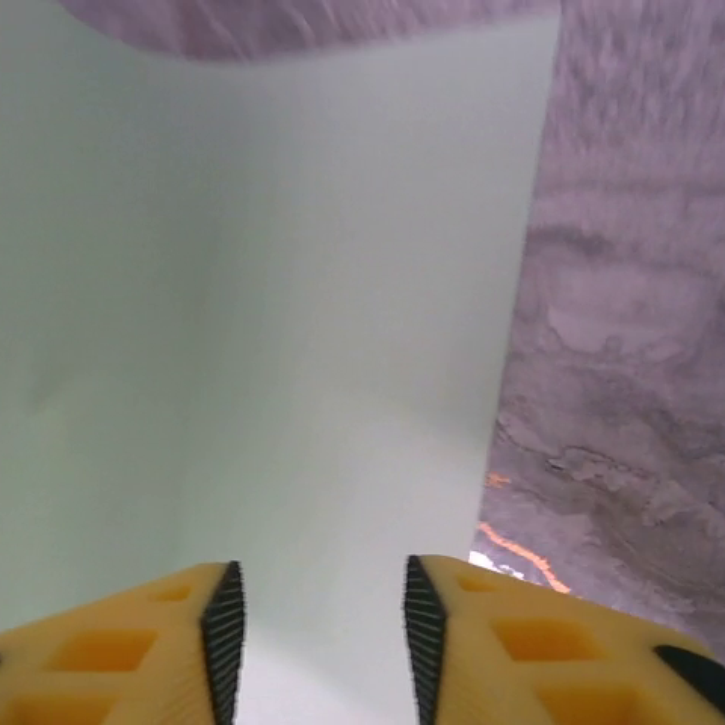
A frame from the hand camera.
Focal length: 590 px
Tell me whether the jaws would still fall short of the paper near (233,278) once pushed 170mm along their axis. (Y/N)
N.
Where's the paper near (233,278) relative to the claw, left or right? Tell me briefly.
Left, no doubt.
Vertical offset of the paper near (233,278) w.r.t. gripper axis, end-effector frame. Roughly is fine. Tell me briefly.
That's 24mm up, gripper frame.
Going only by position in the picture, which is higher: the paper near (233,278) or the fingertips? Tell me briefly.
The paper near (233,278) is higher in the picture.
